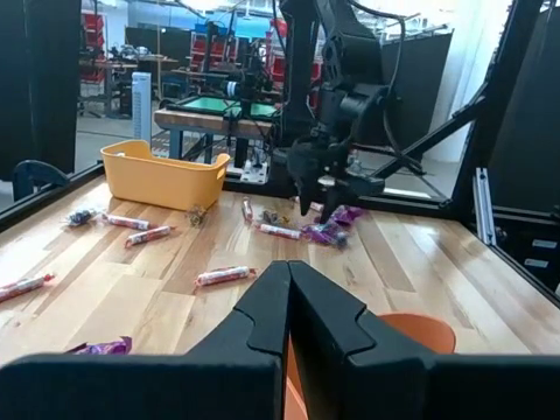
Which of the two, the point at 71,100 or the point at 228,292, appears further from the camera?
the point at 71,100

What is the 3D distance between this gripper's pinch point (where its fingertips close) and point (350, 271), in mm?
420

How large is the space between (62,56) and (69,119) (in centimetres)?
51.2

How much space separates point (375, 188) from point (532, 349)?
0.851 ft

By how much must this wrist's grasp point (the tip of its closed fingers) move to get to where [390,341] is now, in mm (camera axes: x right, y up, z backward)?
(15, -2, 47)

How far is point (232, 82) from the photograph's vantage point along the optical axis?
1683 mm

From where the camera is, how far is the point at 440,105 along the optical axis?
4.361 meters

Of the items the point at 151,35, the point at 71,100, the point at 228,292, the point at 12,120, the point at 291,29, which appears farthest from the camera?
the point at 151,35

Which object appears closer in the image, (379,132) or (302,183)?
(379,132)

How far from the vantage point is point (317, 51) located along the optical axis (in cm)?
70.0

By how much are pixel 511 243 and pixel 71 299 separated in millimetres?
791

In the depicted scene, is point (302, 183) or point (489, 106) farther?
point (489, 106)

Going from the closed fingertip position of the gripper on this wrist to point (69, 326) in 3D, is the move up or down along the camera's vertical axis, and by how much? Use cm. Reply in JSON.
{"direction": "down", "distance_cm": 8.8}

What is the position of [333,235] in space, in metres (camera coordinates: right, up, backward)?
(0.084, -0.040, -0.614)

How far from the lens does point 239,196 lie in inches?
29.17

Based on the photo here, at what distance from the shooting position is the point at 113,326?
34.6cm

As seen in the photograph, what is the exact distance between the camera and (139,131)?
3375 mm

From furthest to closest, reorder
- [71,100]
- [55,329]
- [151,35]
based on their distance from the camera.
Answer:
1. [151,35]
2. [71,100]
3. [55,329]

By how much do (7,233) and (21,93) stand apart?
2.848 metres

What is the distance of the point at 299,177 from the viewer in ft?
1.962

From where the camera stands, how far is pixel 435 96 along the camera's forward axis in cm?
433.2

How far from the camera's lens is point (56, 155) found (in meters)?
3.044

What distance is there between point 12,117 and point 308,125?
2.967 metres

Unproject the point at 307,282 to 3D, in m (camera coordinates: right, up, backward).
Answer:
(0.006, -0.017, -0.089)

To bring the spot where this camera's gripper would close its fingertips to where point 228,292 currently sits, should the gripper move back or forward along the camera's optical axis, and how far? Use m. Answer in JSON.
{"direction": "forward", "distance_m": 0.316}

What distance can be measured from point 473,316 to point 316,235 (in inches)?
9.45

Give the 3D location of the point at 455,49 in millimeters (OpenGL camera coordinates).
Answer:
(1865, 1712, -4137)
